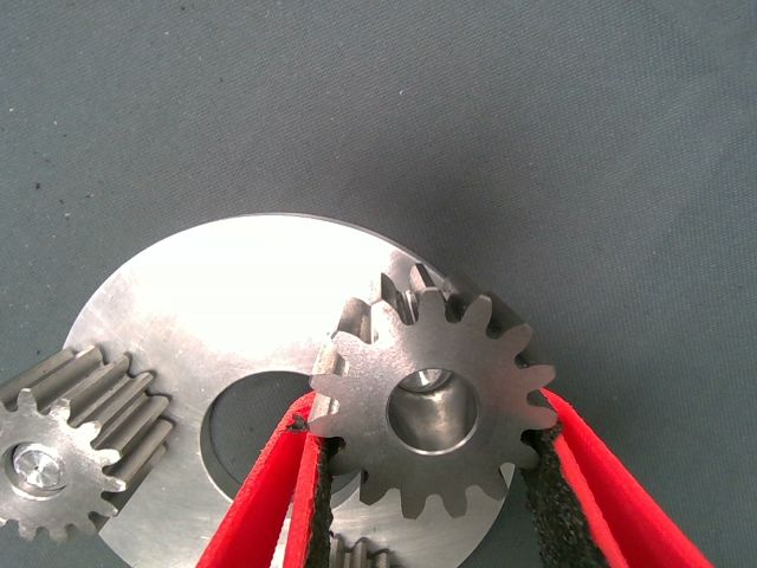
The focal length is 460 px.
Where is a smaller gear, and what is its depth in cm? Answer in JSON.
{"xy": [85, 431], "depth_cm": 10.5}
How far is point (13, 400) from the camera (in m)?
0.105
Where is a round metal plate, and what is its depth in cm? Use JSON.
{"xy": [234, 298], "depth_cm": 12.4}
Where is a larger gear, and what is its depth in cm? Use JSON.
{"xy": [424, 381], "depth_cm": 9.2}
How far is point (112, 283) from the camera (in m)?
0.124
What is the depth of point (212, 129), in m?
0.120
